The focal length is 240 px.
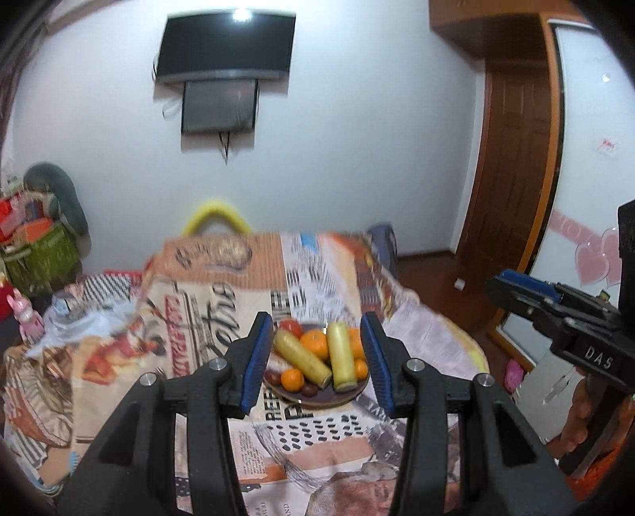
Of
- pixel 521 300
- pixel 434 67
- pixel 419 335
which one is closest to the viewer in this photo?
pixel 521 300

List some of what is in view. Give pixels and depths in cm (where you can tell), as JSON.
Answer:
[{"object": "red tomato", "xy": [291, 327]}, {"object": "television", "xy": [226, 43]}, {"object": "wooden door", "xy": [512, 158], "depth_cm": 138.6}, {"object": "dark round plate", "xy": [349, 395], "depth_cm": 32.2}, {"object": "newspaper-print cloth", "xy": [222, 301], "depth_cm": 49.7}]

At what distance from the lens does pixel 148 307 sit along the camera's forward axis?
390 mm

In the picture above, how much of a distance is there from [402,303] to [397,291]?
5.3 cm

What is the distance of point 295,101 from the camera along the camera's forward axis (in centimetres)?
117.1

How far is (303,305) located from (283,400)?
0.804 feet

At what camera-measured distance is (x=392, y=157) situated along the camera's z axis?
5.053 feet

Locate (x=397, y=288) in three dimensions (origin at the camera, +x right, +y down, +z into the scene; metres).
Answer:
(0.213, 0.089, 0.636)

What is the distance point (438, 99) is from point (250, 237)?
5.775 feet

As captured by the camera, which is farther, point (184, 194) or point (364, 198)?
point (364, 198)

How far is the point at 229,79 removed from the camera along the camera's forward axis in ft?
3.056

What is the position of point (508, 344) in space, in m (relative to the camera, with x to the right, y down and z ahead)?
(1.107, 0.516, 1.035)

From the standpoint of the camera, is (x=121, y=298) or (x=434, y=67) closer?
(x=121, y=298)

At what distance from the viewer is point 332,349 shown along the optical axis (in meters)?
0.357

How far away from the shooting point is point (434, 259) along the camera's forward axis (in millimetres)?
2138

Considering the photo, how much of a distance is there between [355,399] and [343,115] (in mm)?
1449

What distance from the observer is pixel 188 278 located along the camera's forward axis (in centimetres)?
52.5

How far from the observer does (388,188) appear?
64.64 inches
